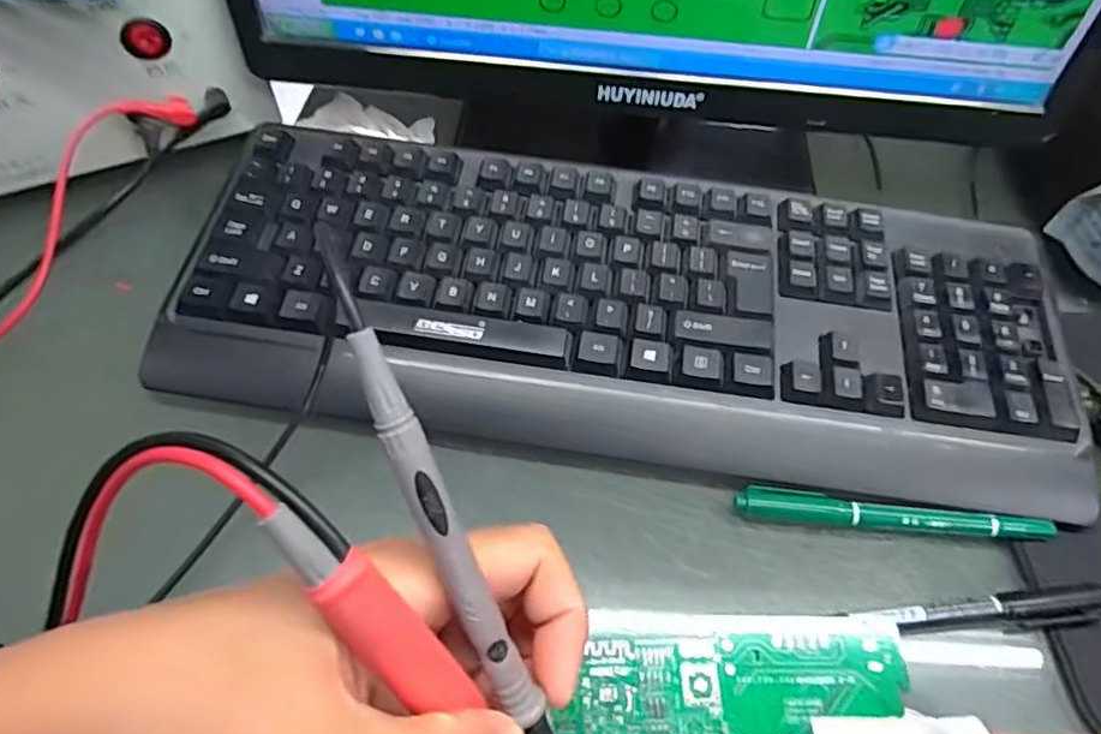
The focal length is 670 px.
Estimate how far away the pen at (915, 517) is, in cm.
30.1
